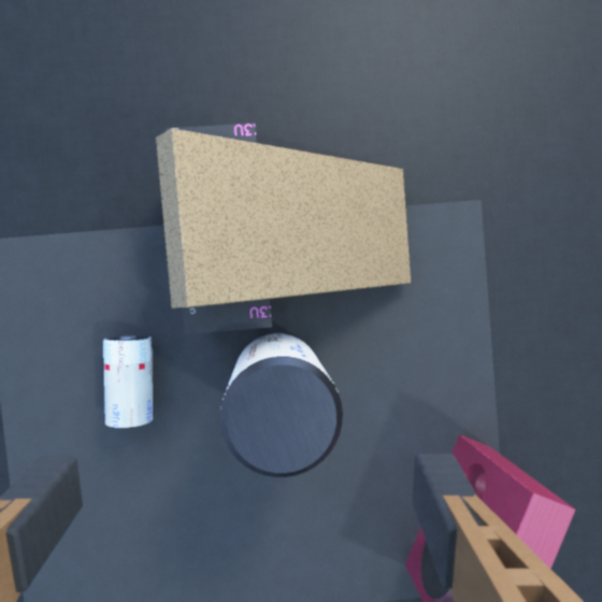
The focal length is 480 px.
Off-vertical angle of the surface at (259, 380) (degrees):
90
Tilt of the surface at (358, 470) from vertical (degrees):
90
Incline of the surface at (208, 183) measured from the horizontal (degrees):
39
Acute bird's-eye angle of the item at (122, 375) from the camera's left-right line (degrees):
90
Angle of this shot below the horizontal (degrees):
85
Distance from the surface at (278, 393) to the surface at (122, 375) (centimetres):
14.0
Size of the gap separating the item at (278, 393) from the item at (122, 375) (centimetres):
6.0
